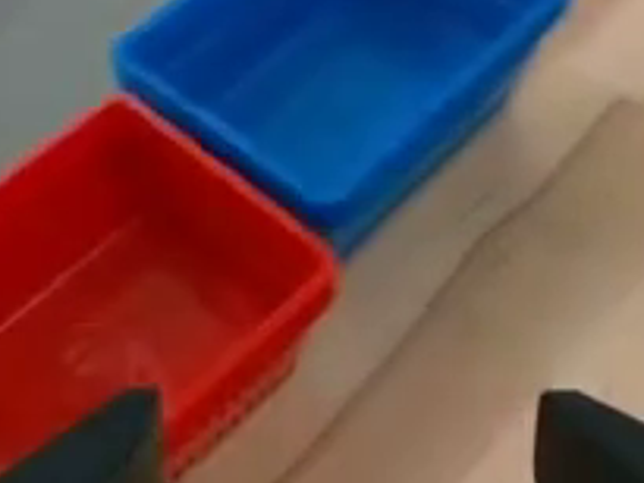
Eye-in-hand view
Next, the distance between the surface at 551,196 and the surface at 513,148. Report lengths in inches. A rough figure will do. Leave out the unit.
1
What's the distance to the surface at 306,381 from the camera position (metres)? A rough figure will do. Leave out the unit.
0.39
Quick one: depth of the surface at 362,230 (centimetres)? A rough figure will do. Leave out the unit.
41
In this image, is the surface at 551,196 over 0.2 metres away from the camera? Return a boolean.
True
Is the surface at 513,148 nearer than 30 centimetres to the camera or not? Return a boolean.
False
